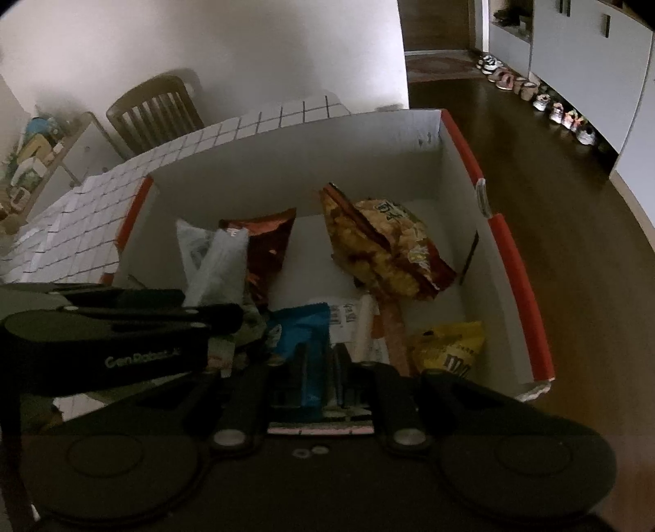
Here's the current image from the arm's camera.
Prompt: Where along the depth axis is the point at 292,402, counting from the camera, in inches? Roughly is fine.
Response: Approx. 4 inches

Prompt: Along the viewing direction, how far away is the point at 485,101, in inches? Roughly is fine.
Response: Approx. 61 inches

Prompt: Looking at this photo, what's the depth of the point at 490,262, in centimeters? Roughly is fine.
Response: Approx. 15 centimeters

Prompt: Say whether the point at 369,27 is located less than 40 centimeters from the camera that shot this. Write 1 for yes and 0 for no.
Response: 0

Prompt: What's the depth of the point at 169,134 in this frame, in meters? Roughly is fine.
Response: Approx. 1.05 meters

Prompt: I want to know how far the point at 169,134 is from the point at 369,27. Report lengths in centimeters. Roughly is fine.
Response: Approx. 88 centimeters

